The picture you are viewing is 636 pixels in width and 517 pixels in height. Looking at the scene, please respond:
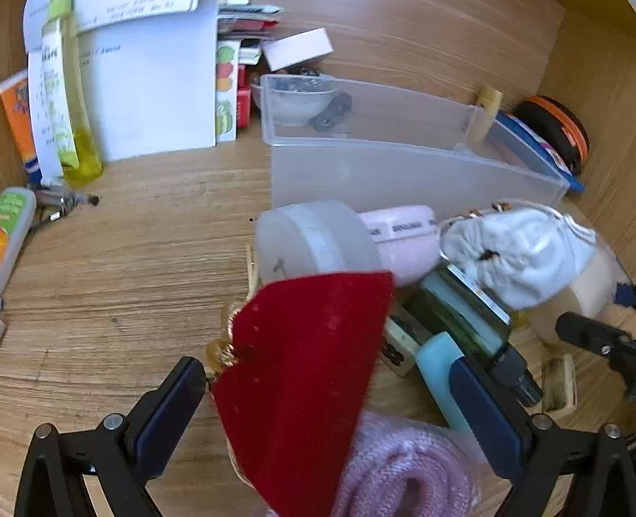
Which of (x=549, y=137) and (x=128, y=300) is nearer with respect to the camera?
(x=128, y=300)

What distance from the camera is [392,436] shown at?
92 millimetres

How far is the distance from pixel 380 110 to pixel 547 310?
0.823 feet

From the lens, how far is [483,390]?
75 mm

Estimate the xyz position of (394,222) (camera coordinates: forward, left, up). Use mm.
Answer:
(127, -34, 16)

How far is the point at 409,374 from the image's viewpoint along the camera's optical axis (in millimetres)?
139

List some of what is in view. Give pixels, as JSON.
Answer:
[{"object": "red velvet pouch", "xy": [301, 391]}, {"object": "clear bin", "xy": [403, 177]}]

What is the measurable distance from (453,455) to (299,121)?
315 millimetres

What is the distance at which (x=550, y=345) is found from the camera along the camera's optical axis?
0.158 meters

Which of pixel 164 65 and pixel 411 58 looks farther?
pixel 411 58

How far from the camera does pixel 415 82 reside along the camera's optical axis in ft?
1.238

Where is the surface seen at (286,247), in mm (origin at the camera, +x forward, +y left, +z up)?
(116, 12, 5)

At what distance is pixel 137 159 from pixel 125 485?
11.76 inches

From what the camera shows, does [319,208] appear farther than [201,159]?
No

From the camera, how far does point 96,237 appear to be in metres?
0.173

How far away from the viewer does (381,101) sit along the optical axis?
0.274 meters

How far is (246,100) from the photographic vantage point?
10.46 inches

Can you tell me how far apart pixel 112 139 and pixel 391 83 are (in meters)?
0.378
